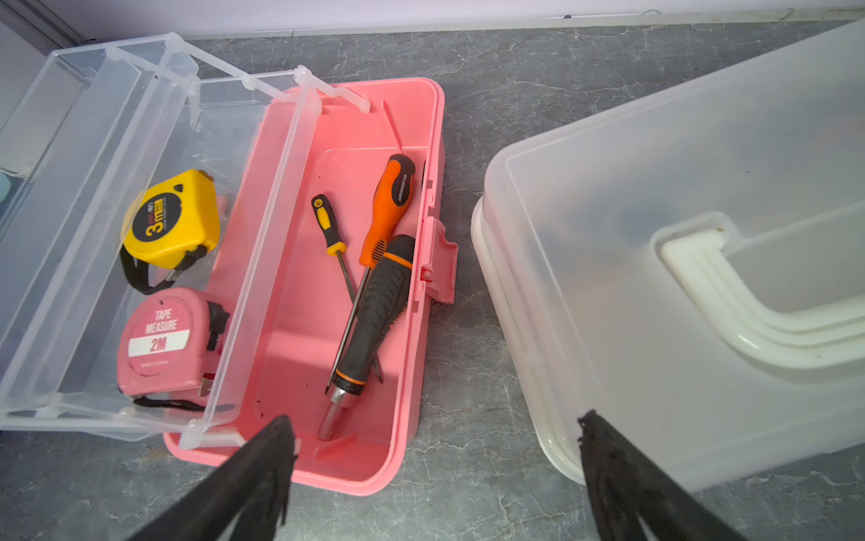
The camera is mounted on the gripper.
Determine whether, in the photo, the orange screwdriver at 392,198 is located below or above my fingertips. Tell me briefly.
In the photo, the orange screwdriver at 392,198 is above the fingertips.
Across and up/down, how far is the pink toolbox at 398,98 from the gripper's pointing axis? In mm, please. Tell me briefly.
Shift 32 millimeters to the left and 90 millimeters up.
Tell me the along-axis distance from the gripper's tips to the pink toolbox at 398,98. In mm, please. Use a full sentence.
To be level with the pink toolbox, the gripper must still advance 229 millimeters.
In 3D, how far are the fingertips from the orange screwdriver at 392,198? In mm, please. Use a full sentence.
The distance from the fingertips to the orange screwdriver at 392,198 is 201 millimeters.
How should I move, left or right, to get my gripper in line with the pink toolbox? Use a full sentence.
Relative to the end effector, the pink toolbox falls on the left.
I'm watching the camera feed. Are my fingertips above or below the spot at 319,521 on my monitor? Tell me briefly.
In the frame, the fingertips are above the spot at 319,521.
